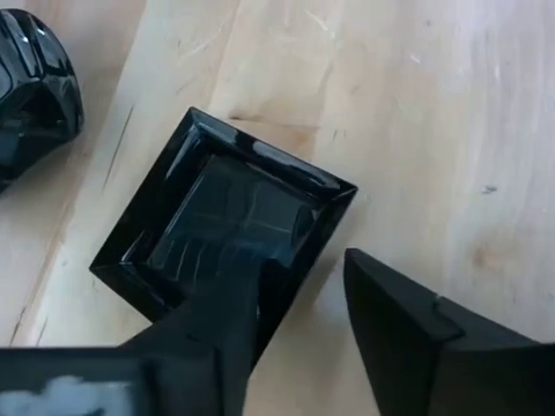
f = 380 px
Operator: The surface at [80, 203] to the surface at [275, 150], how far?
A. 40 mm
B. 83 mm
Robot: B
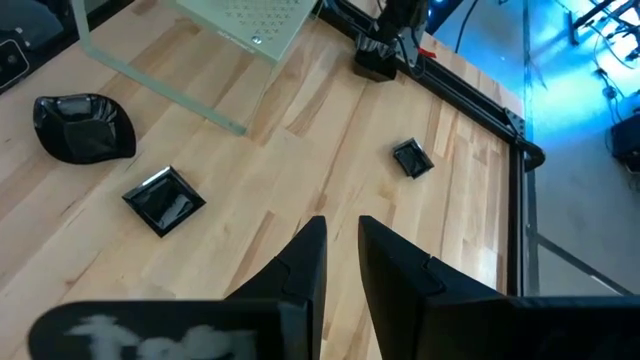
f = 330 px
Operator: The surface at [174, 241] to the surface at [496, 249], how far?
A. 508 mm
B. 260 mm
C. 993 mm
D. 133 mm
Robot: A
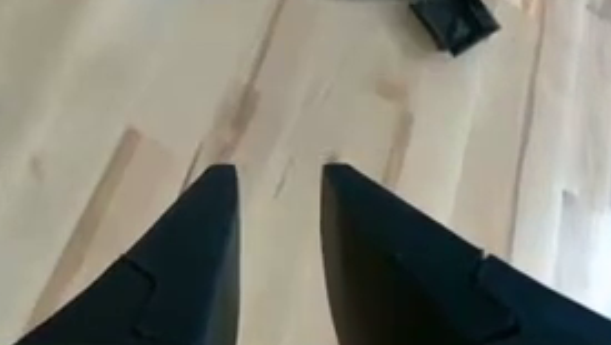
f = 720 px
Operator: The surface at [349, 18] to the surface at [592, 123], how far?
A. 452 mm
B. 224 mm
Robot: B
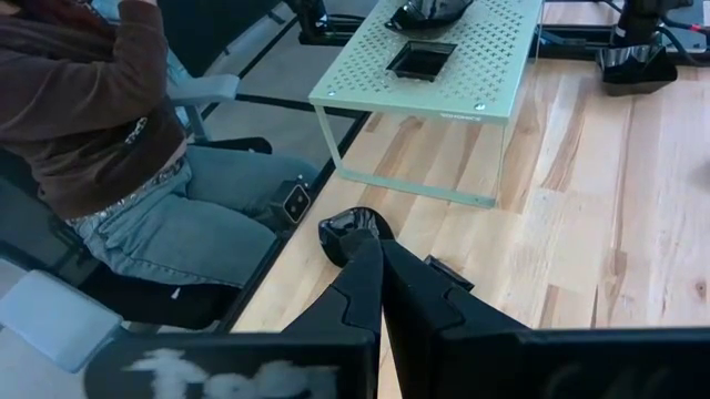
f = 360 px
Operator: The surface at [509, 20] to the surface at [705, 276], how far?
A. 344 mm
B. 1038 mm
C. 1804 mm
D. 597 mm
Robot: A
